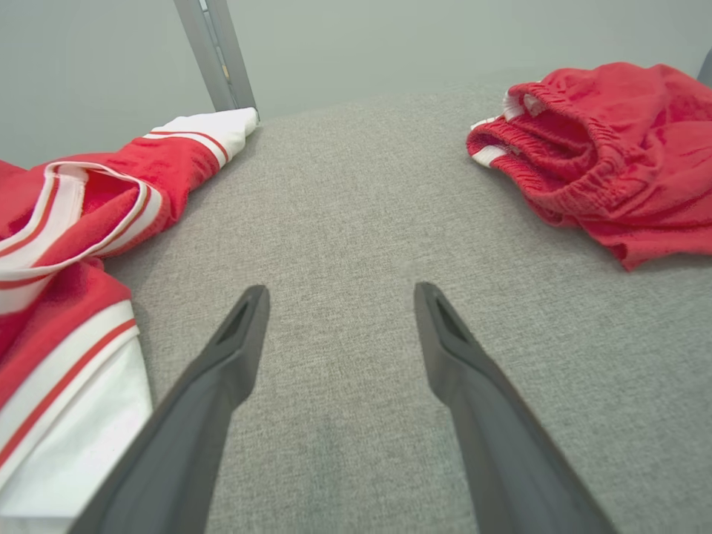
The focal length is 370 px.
(1) Q: distance between the point at (92, 473) and the point at (360, 300) in centimeters? Leave out the unit.
Solution: 13.2
(2) distance from camera to the point at (395, 429) in centimeters? Leave out the unit.
Solution: 14.5
(3) As seen in the photo, which lies farther from the camera: the point at (92, 473) or the point at (360, 300)?
Solution: point at (360, 300)
